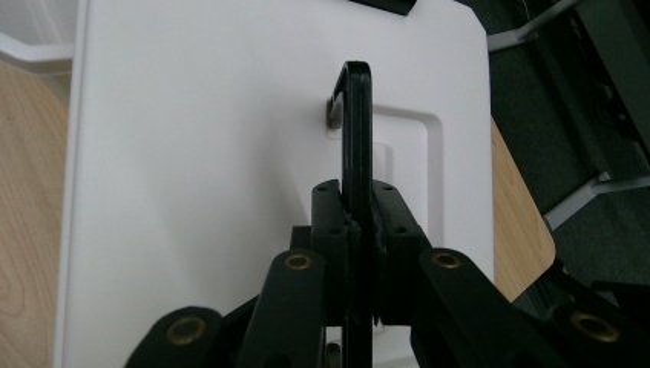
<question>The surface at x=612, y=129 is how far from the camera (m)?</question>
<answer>Approximately 1.665 m.</answer>
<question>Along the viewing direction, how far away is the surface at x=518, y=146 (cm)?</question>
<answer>Approximately 136.8 cm.</answer>
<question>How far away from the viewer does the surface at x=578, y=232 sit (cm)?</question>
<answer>Approximately 140.0 cm.</answer>
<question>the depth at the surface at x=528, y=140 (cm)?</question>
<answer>Approximately 139.8 cm.</answer>
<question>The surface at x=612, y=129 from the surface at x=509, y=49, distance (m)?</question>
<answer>Approximately 0.738 m.</answer>
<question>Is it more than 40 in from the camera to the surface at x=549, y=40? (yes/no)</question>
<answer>Yes.</answer>
